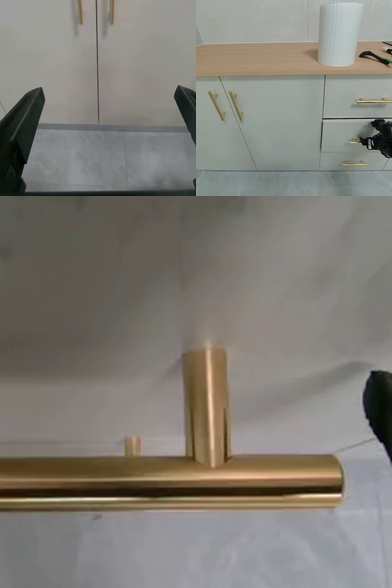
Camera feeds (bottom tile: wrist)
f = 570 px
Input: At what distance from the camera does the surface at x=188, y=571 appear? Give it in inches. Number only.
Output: 20.0
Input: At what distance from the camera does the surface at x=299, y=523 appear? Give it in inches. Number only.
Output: 20.9
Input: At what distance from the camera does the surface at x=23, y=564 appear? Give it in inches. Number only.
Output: 19.2
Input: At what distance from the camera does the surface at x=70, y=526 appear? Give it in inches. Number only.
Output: 19.7
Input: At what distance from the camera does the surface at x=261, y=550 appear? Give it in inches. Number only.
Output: 20.5
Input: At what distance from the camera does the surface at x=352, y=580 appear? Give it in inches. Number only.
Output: 20.7
